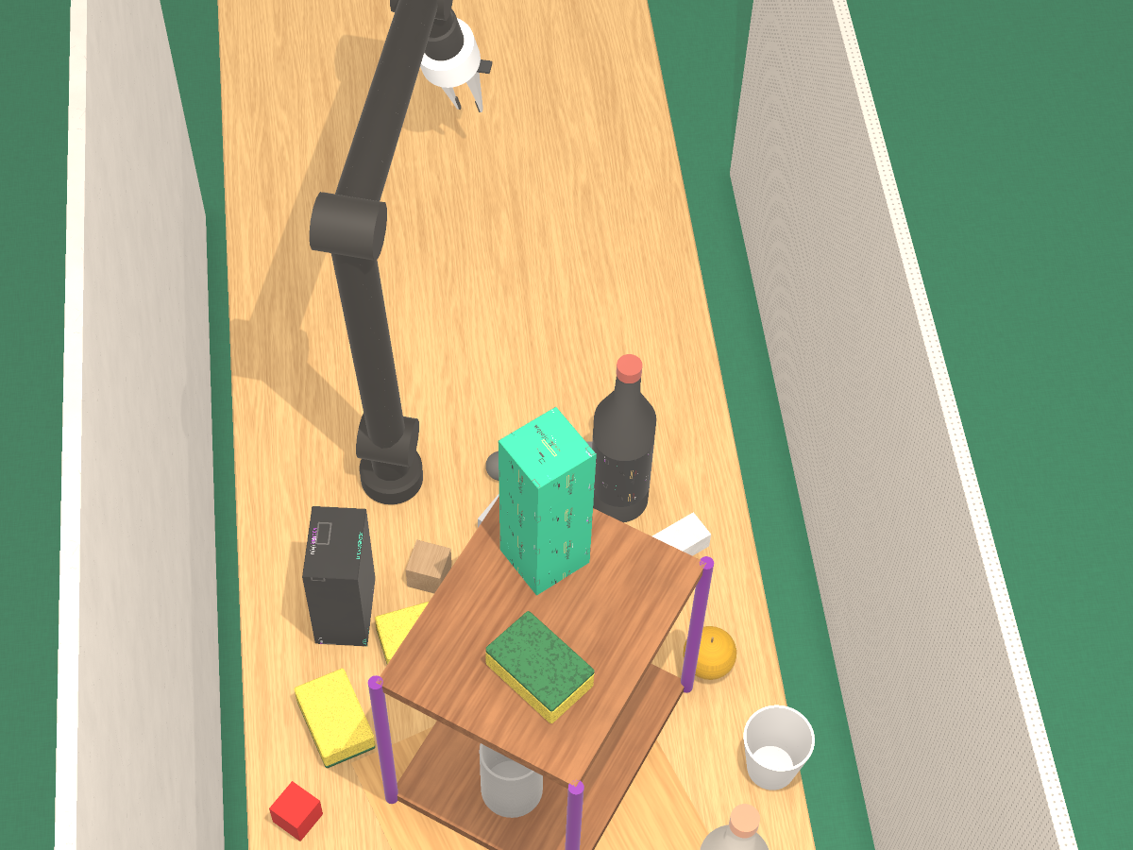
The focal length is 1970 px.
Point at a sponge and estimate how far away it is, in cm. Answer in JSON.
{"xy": [334, 718], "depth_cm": 232.7}
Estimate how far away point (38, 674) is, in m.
3.26
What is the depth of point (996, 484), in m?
3.49
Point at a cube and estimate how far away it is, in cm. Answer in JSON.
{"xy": [428, 566], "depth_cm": 243.0}
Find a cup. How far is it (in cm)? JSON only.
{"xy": [777, 745], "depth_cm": 235.0}
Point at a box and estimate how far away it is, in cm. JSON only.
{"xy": [546, 500], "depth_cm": 194.9}
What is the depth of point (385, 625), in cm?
239.7
